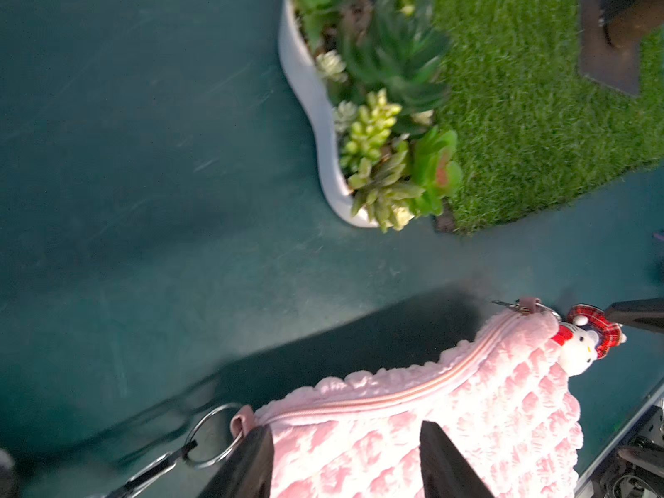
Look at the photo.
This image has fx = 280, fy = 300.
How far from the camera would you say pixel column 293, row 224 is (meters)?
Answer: roughly 0.202m
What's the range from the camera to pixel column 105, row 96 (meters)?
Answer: roughly 0.166m
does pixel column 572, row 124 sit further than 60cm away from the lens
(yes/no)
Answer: no
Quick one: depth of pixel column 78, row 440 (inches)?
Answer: roughly 6.1in
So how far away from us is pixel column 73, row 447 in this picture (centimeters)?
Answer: roughly 15.5cm
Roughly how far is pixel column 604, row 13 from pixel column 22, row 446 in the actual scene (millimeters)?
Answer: roughly 633mm
